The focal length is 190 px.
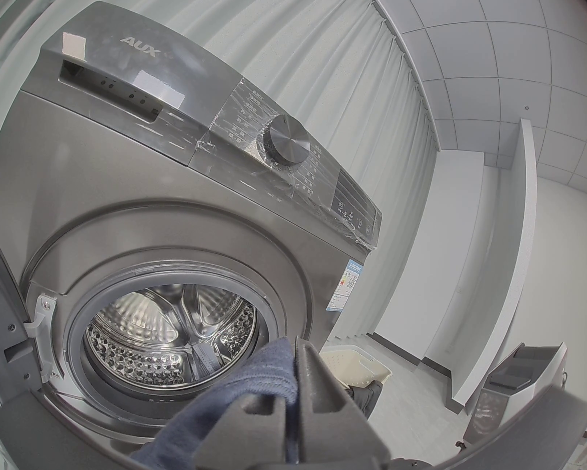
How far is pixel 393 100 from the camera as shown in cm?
132.5

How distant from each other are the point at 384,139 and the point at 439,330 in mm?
2185

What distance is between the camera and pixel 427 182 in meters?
2.191

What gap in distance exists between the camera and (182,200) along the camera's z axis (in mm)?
165

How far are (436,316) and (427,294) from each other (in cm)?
28.1

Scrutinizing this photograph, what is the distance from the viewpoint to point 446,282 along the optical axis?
182.2cm

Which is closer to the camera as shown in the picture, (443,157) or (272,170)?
(272,170)

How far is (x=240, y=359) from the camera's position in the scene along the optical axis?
341mm

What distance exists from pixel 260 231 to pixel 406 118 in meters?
2.072

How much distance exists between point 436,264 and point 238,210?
2546mm

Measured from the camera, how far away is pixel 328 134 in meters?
0.973

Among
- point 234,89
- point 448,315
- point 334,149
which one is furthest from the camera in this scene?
point 448,315

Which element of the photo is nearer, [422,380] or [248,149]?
[248,149]

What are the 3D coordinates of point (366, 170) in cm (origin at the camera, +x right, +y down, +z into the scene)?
(50.7, -45.4, 124.2)

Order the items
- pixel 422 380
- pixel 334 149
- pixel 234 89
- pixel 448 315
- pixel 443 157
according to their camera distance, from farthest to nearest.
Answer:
pixel 443 157
pixel 448 315
pixel 422 380
pixel 334 149
pixel 234 89

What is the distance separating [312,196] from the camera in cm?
24.8

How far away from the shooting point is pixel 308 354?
0.073 m

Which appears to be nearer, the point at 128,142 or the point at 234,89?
the point at 128,142

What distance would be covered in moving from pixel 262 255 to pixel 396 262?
7.038 ft

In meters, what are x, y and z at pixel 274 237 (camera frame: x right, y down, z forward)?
(-0.024, 0.004, 0.240)

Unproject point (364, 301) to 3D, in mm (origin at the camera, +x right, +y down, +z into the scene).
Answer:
(703, 655, 1735)

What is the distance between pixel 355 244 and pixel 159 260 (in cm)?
31.3

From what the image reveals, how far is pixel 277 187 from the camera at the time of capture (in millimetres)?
218
